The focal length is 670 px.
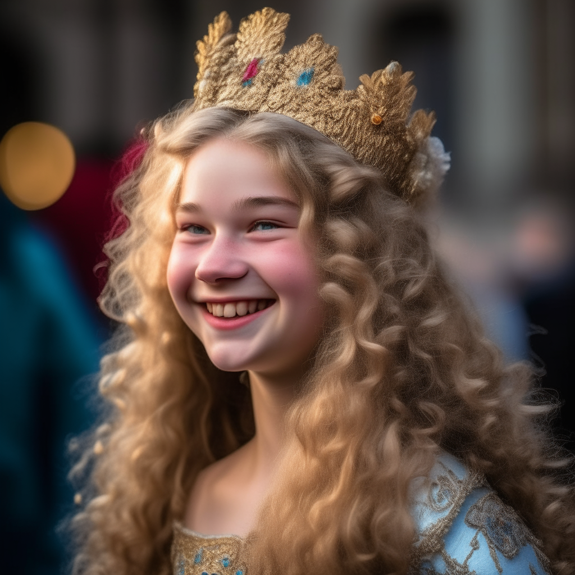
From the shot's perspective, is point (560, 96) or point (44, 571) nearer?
point (44, 571)

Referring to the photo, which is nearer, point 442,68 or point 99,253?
point 99,253

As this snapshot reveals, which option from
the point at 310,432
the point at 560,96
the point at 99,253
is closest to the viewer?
the point at 310,432

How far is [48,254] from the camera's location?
2729mm

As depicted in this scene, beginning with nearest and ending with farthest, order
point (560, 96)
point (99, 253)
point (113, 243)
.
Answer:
point (113, 243)
point (99, 253)
point (560, 96)

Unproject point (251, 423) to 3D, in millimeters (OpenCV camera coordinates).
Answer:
(-109, 413, 2037)

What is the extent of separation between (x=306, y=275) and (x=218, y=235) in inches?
8.7

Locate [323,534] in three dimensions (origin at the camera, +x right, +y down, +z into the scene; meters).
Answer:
(0.07, 0.51, 1.38)

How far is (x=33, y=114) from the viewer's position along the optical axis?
5219 mm

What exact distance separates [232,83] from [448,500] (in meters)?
1.10

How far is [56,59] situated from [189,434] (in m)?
4.72

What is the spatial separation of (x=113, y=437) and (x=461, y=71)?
579 centimetres

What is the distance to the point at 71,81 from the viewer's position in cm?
566

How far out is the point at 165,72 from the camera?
5934 millimetres

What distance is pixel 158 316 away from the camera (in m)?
1.98

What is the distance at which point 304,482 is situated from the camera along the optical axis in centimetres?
146

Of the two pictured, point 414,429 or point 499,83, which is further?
point 499,83

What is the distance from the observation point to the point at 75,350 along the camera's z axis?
256 cm

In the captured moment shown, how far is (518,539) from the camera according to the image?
1.38 meters

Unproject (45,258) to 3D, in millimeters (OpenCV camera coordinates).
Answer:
(-968, -116, 2680)

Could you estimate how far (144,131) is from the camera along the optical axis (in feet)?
6.37

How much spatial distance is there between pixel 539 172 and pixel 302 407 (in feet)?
17.4

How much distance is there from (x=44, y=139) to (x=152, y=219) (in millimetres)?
2623
